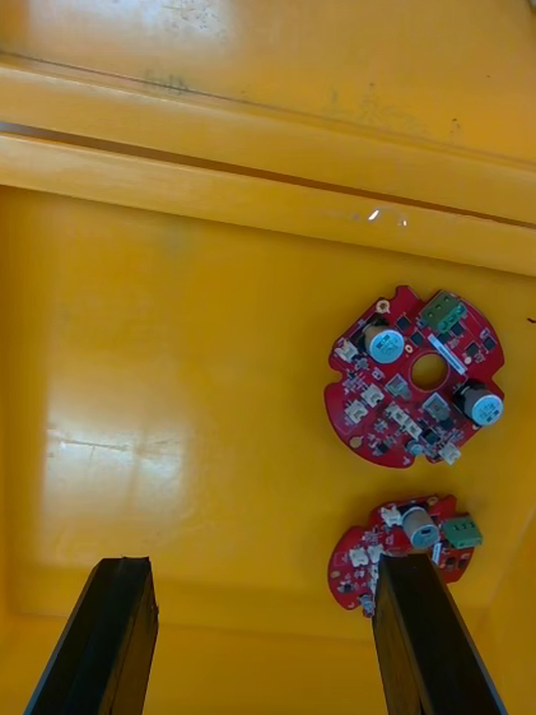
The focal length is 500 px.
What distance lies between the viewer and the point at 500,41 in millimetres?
190

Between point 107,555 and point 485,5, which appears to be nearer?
point 485,5

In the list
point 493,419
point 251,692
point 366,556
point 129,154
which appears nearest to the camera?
point 129,154

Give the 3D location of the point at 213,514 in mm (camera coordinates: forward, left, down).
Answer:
(288, 31, 89)

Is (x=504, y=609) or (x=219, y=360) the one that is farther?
(x=504, y=609)

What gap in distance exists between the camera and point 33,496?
0.28 m

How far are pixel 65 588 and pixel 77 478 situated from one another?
3.34 inches

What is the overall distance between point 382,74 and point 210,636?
328 millimetres

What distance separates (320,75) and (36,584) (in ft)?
1.04

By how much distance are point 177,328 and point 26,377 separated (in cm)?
8.1

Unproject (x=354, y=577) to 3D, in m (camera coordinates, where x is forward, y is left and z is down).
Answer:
(0.292, -0.050, 0.126)

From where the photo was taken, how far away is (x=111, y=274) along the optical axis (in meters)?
0.23

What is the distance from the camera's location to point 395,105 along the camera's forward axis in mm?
199

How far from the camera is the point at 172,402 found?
0.26m

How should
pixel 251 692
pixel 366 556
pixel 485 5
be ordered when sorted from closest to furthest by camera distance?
1. pixel 485 5
2. pixel 366 556
3. pixel 251 692

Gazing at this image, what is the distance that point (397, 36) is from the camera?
18.9cm

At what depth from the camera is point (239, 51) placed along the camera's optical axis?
0.621 ft

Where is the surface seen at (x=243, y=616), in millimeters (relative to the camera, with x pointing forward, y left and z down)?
(323, 15, 164)

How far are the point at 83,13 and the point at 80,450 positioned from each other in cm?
20.1

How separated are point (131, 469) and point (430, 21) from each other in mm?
250

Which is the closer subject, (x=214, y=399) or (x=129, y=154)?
(x=129, y=154)

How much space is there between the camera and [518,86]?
7.77 inches

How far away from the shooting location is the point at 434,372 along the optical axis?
0.817ft
